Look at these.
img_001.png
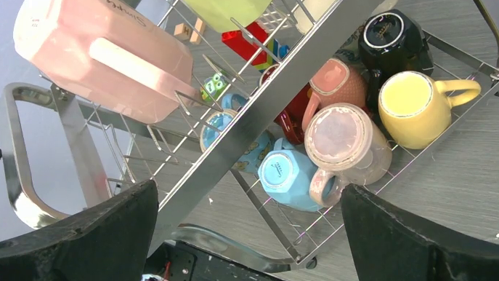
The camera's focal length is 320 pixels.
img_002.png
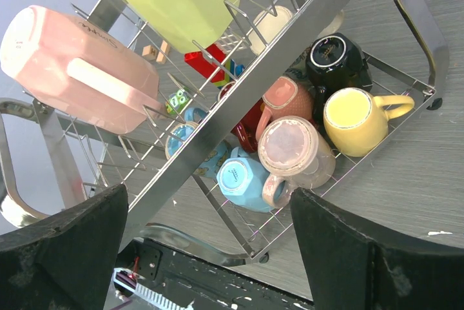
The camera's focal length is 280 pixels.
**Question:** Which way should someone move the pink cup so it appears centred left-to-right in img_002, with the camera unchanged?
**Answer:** right

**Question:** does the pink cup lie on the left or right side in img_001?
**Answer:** left

